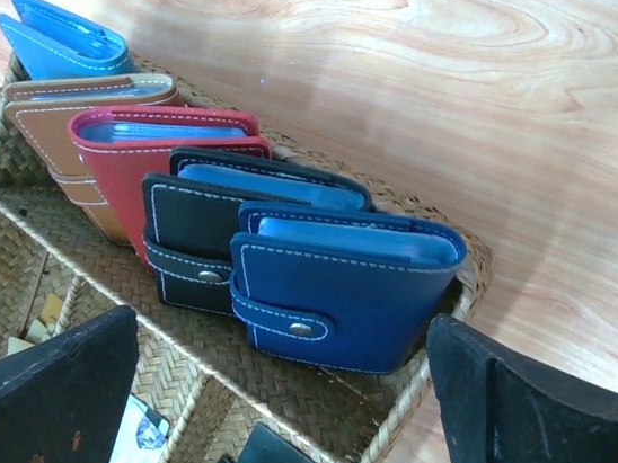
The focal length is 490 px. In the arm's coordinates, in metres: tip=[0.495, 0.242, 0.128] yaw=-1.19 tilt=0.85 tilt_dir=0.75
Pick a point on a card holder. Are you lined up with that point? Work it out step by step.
Card holder: at (343, 274)
Spot straight below the gripper: (319, 300)
Offset right in the image ≈ 0.012 m
Offset up in the image ≈ 0.011 m
Image right, in the arm's axes = (cos(yaw), sin(yaw)) = (cos(-1.19), sin(-1.19)) = (0.372, -0.928)
Image up, in the arm's axes = (-sin(yaw), cos(yaw)) = (0.928, 0.372)
Move = offset right · image right + offset up · image up = 0.012 · (0.372, -0.928) + 0.011 · (0.928, 0.372) = (0.015, -0.007) m
Target = tip + move = (0.495, 0.242) + (0.015, -0.007) = (0.510, 0.235) m
Distance to move = √(0.015² + (-0.007)²) = 0.017 m
Lined up (within 0.02 m)? 0.017 < 0.02, so yes
